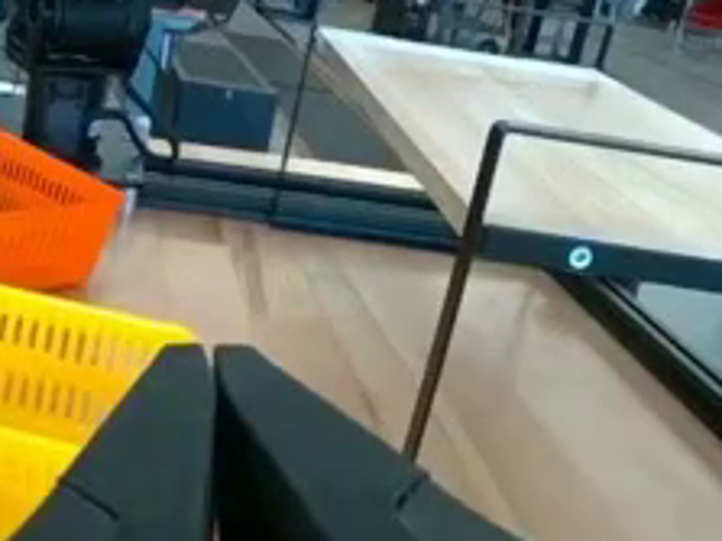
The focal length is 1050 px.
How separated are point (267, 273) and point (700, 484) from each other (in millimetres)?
278

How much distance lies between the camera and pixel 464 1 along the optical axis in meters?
3.542

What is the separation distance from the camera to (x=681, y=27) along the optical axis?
142.27 inches

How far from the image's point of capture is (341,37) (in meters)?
0.722

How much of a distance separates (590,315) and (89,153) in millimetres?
366

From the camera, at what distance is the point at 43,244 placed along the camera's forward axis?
55.8cm

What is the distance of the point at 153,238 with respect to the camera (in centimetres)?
70.3

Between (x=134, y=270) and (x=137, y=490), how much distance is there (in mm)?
588

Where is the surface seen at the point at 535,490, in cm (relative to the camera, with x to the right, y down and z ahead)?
(7.5, 10.0, 51.1)

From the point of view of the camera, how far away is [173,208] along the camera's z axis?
0.773 metres

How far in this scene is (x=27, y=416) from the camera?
1.435 ft

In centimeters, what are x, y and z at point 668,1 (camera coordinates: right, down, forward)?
(96.4, -88.0, 365.2)

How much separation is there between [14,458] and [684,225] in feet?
0.813

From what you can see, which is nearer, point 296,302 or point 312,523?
point 312,523

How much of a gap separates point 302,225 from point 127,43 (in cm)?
19.2

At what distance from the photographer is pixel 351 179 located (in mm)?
860

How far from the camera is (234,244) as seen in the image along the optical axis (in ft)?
2.407

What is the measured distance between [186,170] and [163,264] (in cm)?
16.0

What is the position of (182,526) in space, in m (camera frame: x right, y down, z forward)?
(-0.012, 0.016, 0.067)
